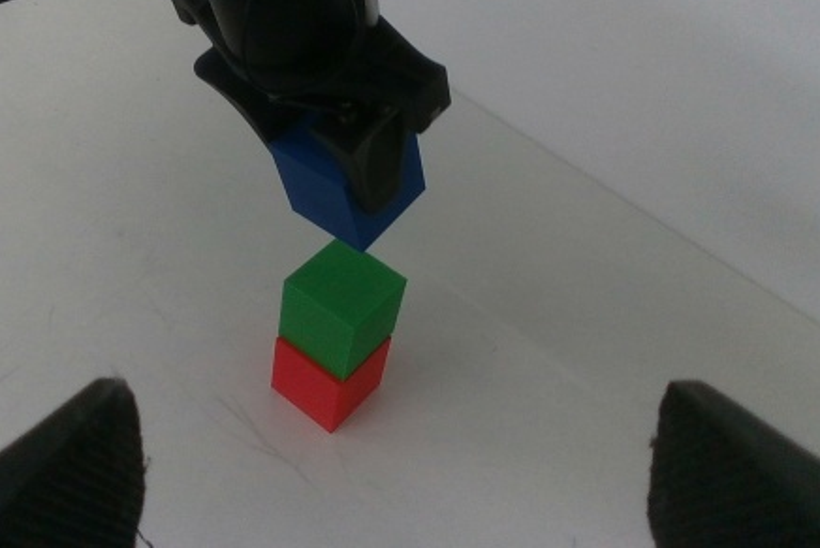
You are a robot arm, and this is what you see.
Prompt: Q: how far are the fingertips from the red cube seen at (326, 396) (centimeters)? Tell me briefly.
Response: The distance separating the red cube seen at (326, 396) from the fingertips is 40.4 cm.

Prompt: Operator check: the green cube seen at (343, 292) left or right of TCP? Tell me briefly.
Response: To grasp the green cube seen at (343, 292), the jaws have to slide left.

Prompt: Guess how far the green cube seen at (343, 292) is from the lens. Give it in centimeters. Tell me briefly.
Response: The green cube seen at (343, 292) has a depth from the camera of 46.8 cm.

